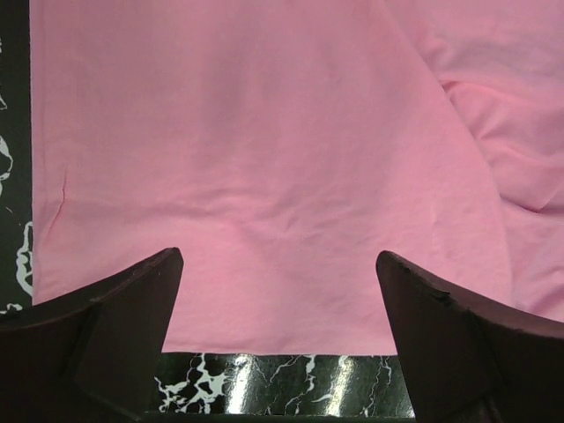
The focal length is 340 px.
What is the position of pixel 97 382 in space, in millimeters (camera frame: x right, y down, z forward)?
(-45, 41, 82)

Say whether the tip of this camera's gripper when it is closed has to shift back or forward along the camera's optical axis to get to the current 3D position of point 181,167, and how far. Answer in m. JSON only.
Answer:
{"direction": "forward", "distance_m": 0.103}

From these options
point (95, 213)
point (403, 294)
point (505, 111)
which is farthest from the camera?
point (505, 111)

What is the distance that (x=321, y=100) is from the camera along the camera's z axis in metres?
0.255

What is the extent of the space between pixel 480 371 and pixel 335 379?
0.996 ft

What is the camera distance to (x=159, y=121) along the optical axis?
239 mm

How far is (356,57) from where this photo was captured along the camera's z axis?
250 mm

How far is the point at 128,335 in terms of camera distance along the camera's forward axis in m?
0.099

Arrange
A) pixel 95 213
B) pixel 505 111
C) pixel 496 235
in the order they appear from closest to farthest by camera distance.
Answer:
pixel 95 213, pixel 505 111, pixel 496 235

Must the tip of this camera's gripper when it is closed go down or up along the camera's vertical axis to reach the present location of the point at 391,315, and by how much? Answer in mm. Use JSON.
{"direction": "down", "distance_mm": 20}

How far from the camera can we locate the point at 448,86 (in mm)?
270

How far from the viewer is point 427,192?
0.296 m

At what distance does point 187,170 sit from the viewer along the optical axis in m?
0.253

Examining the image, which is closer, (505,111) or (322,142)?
(322,142)

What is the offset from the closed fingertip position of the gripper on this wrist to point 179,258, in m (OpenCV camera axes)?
(-0.044, 0.000, 0.002)

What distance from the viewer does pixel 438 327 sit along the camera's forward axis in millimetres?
94

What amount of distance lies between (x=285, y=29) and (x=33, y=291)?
0.270 m

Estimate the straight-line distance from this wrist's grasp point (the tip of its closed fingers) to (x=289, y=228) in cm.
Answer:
13.5

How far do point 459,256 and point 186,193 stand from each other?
25.5 cm

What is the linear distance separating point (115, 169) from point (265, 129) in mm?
111

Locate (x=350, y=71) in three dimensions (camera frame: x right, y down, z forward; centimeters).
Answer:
(4.9, -10.6, 25.3)

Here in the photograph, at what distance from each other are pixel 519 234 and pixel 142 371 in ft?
1.155

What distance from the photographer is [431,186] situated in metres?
0.295

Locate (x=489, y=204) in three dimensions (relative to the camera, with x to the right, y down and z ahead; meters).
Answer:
(0.188, -0.010, 0.311)

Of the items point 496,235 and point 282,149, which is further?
point 496,235

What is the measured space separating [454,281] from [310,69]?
24.1cm

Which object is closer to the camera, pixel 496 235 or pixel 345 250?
pixel 345 250
